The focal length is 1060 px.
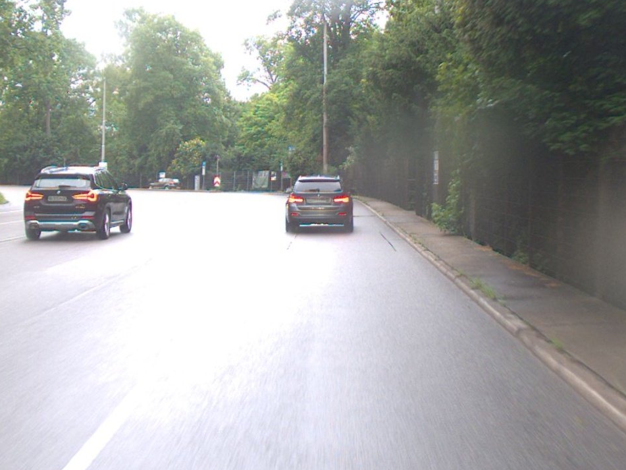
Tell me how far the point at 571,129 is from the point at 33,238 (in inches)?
631

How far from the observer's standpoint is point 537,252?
51.9 ft

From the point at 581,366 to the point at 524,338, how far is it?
1906 millimetres

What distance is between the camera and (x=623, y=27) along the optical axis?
38.8ft

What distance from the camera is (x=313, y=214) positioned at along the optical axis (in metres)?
26.9

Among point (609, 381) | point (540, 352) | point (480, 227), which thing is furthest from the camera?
point (480, 227)

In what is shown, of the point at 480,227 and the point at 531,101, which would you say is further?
the point at 480,227

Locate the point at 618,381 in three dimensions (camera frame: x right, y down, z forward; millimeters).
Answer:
(2130, 969, 7402)

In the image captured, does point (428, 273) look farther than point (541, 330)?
Yes

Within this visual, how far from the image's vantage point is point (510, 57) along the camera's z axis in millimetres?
12075

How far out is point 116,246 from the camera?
2276 cm

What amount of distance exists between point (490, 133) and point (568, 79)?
252 centimetres

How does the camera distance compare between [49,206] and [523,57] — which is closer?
[523,57]

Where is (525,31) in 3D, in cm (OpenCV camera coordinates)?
(236, -215, 1163)

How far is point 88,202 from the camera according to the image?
24.0 metres

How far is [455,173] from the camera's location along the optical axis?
24.1 metres

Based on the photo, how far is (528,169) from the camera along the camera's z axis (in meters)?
16.4

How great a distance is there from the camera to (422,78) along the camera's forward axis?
102 feet

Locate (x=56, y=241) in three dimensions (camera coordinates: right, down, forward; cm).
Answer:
(-572, 13, 2406)

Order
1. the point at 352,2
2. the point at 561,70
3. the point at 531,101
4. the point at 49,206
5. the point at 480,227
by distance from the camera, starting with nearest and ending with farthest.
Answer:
the point at 531,101
the point at 561,70
the point at 480,227
the point at 49,206
the point at 352,2

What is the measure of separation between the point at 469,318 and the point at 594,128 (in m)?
2.47

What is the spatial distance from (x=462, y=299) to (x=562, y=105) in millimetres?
2545

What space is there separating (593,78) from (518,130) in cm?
329
